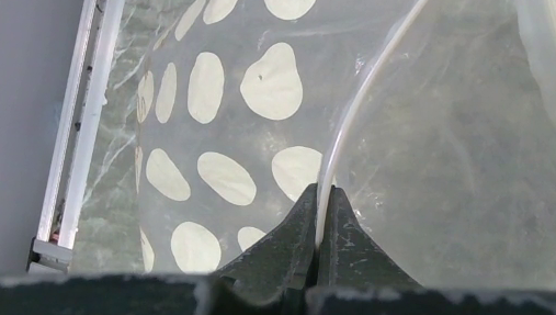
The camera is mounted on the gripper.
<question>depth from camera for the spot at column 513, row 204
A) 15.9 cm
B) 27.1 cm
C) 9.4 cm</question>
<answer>B</answer>
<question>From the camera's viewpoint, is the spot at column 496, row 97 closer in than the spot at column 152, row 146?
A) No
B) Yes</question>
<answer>B</answer>
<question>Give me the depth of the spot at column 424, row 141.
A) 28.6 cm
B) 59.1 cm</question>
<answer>A</answer>
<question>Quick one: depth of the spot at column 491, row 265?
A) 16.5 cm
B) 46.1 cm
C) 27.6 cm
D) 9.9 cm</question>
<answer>C</answer>
